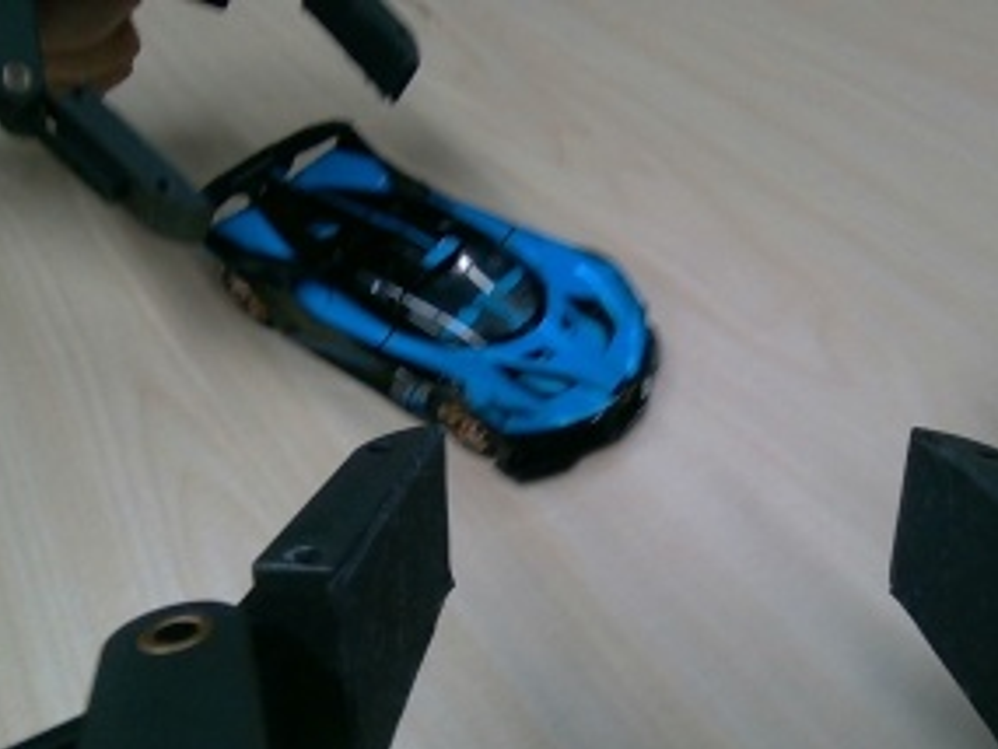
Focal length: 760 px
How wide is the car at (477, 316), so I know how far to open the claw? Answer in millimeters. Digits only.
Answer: 62
